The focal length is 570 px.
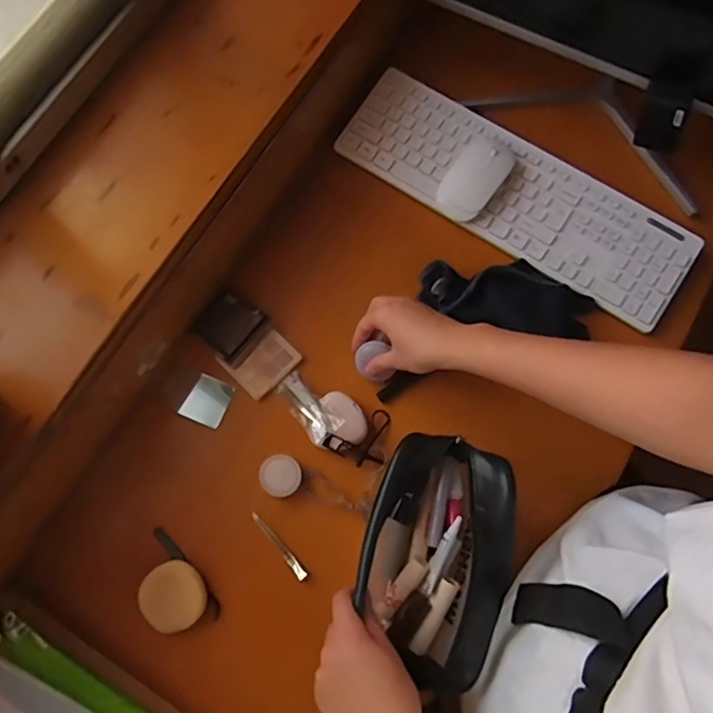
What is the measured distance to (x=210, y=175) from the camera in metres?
0.565

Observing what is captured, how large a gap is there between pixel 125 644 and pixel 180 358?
0.968 ft

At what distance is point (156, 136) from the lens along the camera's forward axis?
583 millimetres

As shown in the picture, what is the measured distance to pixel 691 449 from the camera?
40.2cm

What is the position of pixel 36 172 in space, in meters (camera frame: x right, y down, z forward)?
(-0.324, -0.186, 0.577)

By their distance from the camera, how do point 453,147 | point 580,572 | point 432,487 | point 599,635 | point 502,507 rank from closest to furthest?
point 599,635, point 580,572, point 502,507, point 432,487, point 453,147

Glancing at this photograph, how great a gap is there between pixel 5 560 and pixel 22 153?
1.300 feet

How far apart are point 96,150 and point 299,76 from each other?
0.224m

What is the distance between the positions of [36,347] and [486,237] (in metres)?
0.490

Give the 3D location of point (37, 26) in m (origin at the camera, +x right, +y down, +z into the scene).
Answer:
(-0.285, -0.295, 0.510)

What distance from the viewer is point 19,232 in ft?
1.810

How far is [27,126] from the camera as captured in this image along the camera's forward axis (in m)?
0.538

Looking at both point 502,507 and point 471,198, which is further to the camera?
point 471,198

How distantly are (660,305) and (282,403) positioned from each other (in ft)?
1.446

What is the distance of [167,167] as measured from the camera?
1.875 feet

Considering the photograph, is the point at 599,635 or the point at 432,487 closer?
the point at 599,635

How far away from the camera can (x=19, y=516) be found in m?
0.553

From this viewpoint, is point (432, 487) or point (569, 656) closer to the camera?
point (569, 656)

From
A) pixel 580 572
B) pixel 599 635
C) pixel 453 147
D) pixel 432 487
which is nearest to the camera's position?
pixel 599 635

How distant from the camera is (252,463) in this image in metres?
0.619

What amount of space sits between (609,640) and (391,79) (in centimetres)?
63.9

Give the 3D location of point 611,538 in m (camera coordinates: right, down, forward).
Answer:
(0.208, 0.148, 0.464)

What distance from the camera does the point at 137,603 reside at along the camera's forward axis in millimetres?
581
